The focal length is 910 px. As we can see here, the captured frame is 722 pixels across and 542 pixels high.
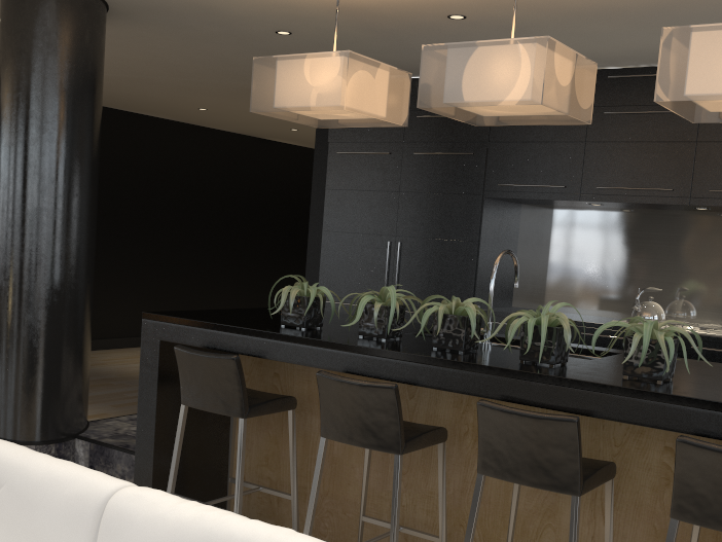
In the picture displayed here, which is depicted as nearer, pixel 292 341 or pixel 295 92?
pixel 292 341

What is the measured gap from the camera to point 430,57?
12.4 ft

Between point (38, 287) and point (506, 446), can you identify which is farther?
point (38, 287)

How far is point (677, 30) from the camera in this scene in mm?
3261

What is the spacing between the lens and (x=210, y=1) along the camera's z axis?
511cm

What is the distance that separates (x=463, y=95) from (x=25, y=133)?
8.26 feet

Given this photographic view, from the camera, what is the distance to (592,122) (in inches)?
248

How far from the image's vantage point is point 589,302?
23.0 ft

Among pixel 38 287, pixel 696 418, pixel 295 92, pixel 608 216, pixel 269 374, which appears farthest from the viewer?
pixel 608 216

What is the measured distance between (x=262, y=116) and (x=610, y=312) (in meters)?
4.77

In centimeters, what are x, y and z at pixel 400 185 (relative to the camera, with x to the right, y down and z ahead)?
(30, -66, 711)

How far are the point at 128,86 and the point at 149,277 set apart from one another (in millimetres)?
2934

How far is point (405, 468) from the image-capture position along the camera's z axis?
414 cm

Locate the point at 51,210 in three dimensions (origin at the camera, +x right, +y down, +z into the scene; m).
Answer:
(-1.70, -0.33, 4.93)

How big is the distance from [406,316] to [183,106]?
400 cm

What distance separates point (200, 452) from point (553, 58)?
8.18 ft

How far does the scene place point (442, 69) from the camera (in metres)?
3.75

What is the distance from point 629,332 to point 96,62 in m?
3.36

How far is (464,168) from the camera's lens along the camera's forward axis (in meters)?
6.82

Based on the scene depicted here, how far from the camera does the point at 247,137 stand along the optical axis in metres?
12.1

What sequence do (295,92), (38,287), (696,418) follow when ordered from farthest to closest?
(38,287) → (295,92) → (696,418)

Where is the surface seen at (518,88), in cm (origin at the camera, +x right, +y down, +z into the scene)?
(60, -69, 357)

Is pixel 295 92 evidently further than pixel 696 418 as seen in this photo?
Yes
